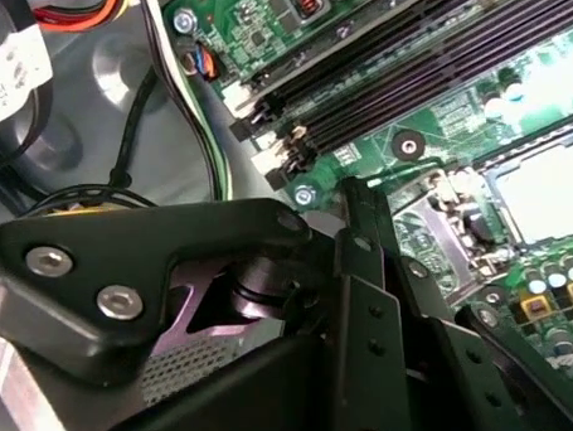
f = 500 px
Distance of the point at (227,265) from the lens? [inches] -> 4.4 in
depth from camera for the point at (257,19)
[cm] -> 16.3 cm
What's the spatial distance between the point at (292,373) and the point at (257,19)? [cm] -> 12.2 cm
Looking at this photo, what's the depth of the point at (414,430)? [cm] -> 7.9 cm
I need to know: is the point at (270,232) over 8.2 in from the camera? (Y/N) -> N
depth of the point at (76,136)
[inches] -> 8.4 in
